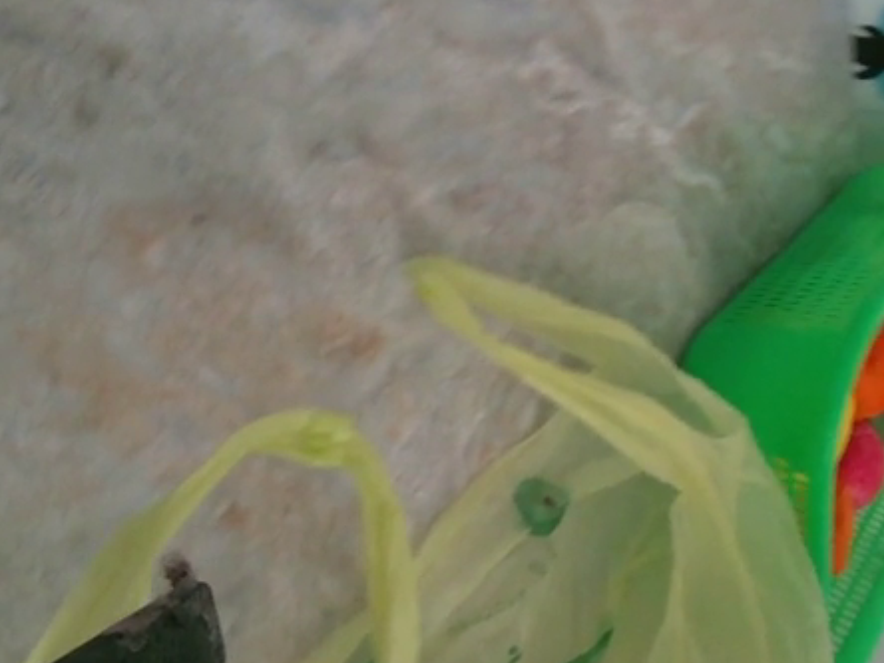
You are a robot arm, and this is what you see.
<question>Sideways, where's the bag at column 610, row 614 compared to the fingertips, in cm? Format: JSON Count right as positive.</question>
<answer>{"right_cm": 2.6}</answer>
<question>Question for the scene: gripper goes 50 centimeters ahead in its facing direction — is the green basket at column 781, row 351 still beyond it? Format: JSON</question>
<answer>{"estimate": false}</answer>
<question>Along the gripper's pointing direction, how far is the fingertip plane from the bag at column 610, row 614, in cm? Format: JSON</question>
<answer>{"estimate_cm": 18.8}</answer>
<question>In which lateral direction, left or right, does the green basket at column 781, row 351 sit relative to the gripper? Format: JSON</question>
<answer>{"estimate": "right"}</answer>
